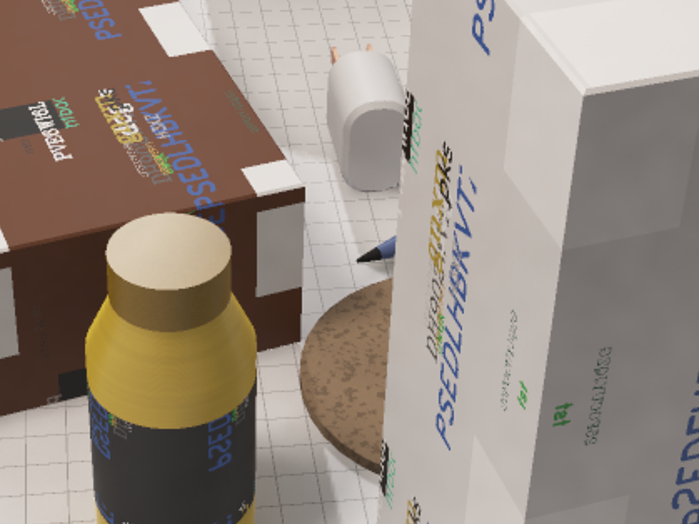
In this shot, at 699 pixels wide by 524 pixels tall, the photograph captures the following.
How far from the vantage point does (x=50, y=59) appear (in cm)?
56.7

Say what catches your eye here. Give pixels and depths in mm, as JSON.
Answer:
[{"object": "bottle", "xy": [172, 404], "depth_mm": 441}, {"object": "charger", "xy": [366, 119], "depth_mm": 600}]

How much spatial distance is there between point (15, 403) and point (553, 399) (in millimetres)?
226

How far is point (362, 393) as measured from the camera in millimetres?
536

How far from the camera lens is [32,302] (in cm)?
50.7

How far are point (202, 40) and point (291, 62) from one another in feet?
0.353

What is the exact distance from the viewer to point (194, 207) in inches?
20.09

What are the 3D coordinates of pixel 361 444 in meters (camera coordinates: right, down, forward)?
(0.003, 0.052, 0.519)

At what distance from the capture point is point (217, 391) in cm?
44.3

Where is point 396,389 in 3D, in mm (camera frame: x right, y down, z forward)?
(11, 30, 428)

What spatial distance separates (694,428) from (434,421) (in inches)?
2.55

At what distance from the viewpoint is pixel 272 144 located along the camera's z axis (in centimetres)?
53.6

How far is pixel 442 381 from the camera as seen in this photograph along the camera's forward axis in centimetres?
39.5

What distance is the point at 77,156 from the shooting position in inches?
20.76

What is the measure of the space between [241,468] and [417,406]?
0.232 feet
